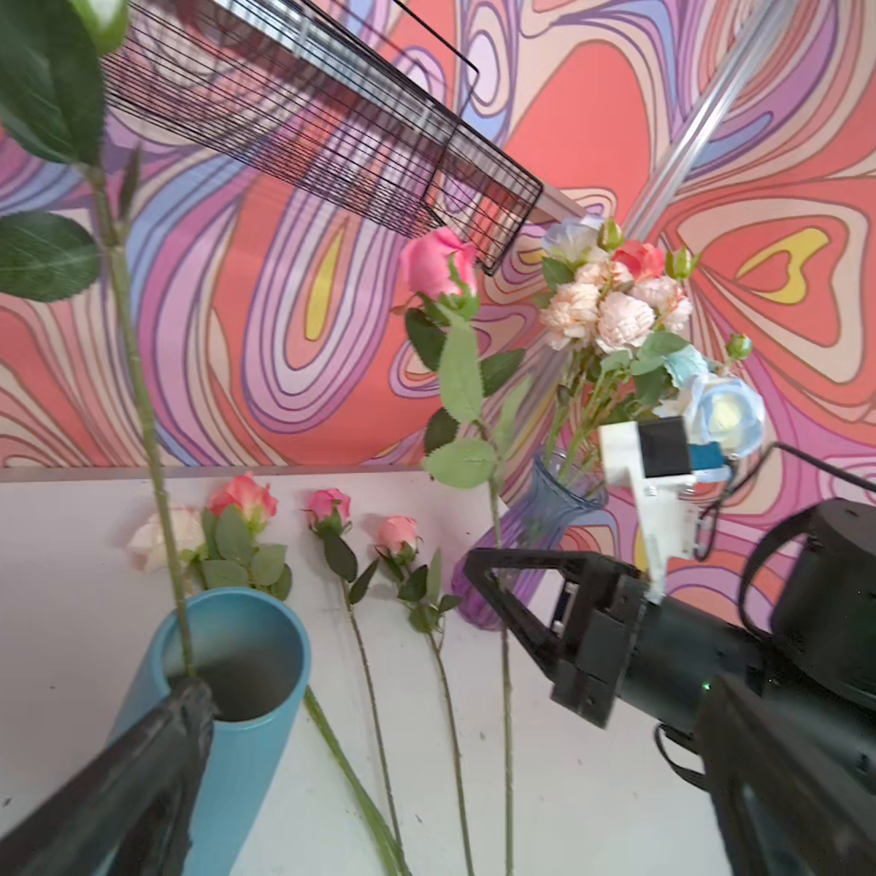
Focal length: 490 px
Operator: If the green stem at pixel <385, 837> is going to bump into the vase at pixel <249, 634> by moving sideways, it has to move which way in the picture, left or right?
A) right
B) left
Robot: B) left
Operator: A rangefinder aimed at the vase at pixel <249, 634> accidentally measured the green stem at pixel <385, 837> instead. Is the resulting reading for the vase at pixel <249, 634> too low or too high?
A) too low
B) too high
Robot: B) too high
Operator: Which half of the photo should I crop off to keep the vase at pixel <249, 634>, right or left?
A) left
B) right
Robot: B) right
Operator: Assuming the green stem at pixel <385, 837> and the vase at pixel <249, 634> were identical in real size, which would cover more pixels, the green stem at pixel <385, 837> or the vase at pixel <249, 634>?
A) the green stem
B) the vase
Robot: B) the vase
